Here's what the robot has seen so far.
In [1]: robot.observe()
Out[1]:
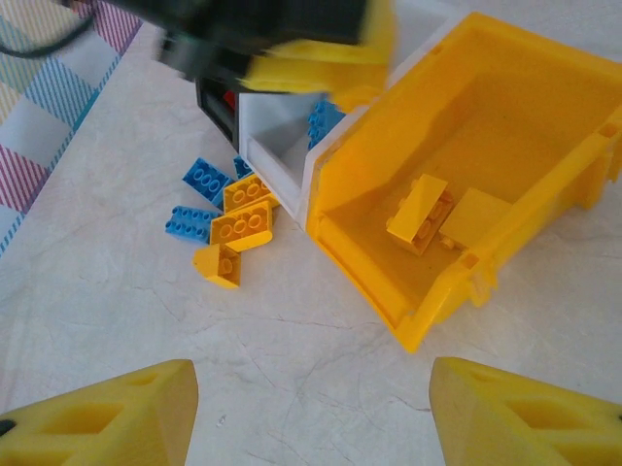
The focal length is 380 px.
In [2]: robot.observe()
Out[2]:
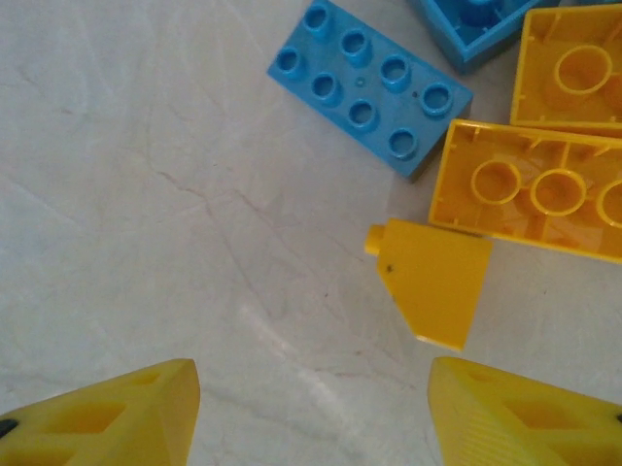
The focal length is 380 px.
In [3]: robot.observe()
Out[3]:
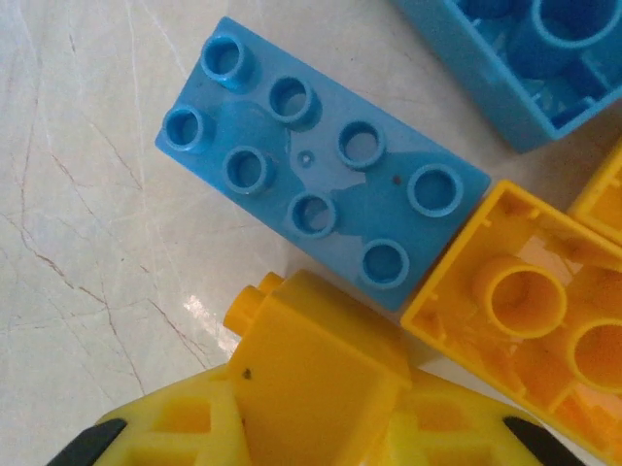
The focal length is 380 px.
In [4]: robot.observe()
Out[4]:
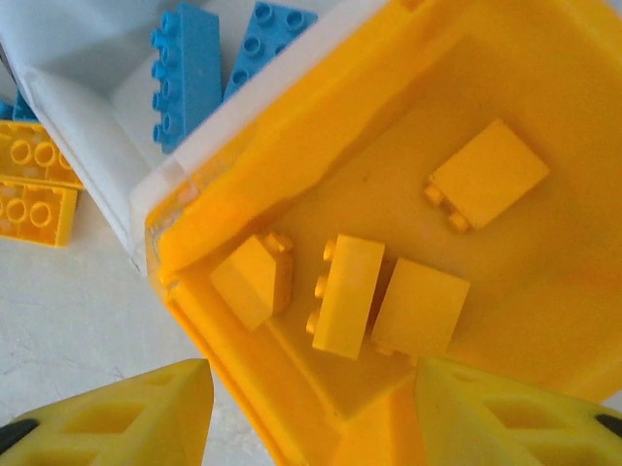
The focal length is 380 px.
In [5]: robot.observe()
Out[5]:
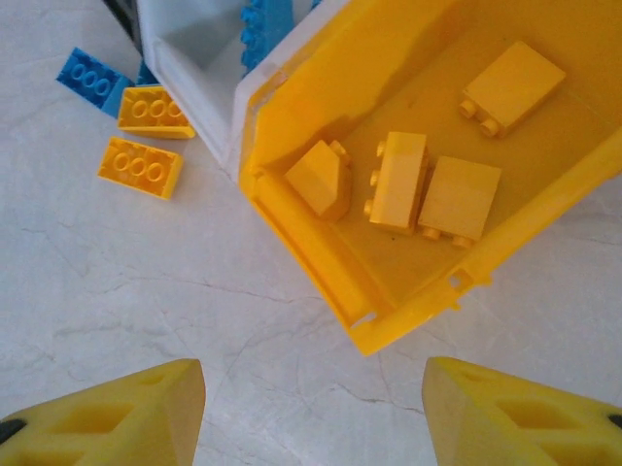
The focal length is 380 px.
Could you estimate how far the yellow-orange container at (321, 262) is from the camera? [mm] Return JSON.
{"estimate_mm": 193}
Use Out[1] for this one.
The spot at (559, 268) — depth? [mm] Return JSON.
{"estimate_mm": 231}
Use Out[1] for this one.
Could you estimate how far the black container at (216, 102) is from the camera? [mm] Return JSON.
{"estimate_mm": 405}
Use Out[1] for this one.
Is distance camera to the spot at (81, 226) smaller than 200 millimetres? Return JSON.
{"estimate": false}
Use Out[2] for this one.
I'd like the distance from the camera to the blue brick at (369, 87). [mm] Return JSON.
{"estimate_mm": 122}
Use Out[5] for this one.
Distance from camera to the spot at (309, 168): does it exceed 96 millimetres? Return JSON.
{"estimate": true}
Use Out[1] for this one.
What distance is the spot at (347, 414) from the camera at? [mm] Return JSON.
{"estimate_mm": 255}
